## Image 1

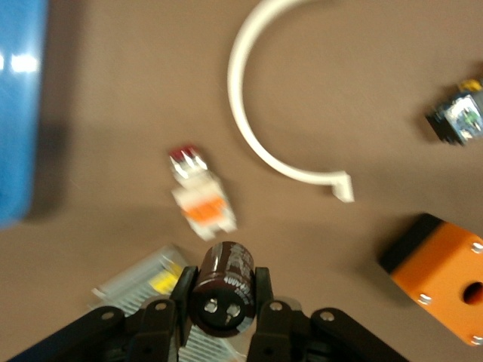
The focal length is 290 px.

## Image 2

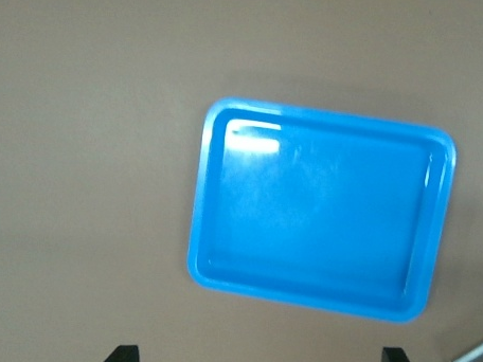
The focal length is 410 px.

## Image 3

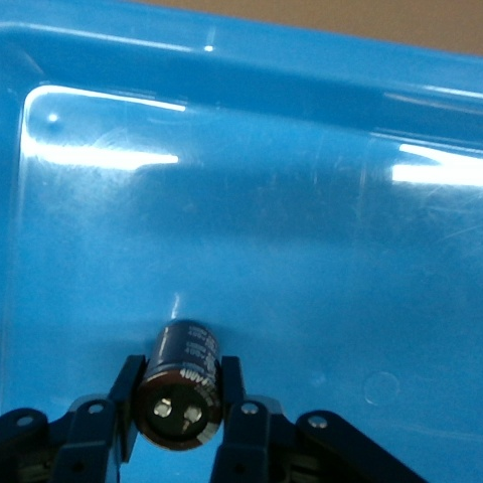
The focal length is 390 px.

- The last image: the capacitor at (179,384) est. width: 27 millimeters
